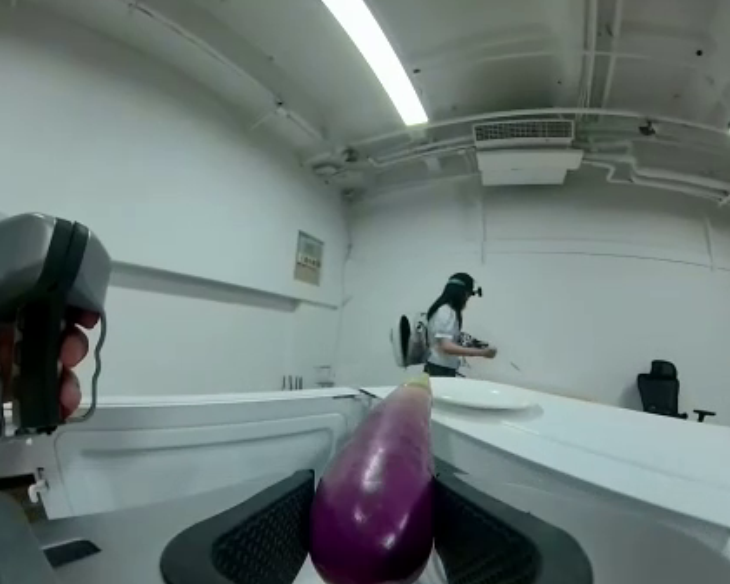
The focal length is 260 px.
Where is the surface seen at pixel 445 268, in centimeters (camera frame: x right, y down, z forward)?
(94.2, -29.1, 303.3)

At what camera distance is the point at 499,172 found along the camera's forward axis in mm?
2521

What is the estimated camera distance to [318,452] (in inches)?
10.30

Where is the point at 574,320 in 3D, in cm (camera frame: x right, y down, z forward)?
(214.9, 20.9, 225.5)

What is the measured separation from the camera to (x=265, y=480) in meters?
0.221

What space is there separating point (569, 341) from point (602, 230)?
50.07 inches

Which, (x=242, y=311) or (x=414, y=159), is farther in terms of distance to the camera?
(x=414, y=159)

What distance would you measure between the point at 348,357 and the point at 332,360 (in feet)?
0.827

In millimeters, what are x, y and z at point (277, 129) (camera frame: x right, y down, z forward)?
(-901, -1717, 2562)

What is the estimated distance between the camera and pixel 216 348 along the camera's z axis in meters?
2.111

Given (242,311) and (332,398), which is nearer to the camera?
(332,398)

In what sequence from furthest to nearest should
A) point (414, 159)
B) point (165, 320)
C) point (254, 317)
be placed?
point (414, 159) > point (254, 317) > point (165, 320)

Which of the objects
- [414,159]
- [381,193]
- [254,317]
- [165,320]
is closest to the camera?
[165,320]

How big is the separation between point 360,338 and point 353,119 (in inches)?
101.25

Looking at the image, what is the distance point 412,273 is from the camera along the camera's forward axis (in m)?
3.215

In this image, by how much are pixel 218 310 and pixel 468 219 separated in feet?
9.239

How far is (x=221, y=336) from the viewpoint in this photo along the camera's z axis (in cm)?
216.6

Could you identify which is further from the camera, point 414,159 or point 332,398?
point 414,159

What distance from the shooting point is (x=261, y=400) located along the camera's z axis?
0.232 m

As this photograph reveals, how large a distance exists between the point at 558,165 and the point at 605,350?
1.879 metres

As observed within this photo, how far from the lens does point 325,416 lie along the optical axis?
27.1 cm

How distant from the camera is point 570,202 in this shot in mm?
2466

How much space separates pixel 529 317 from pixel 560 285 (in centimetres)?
47.7
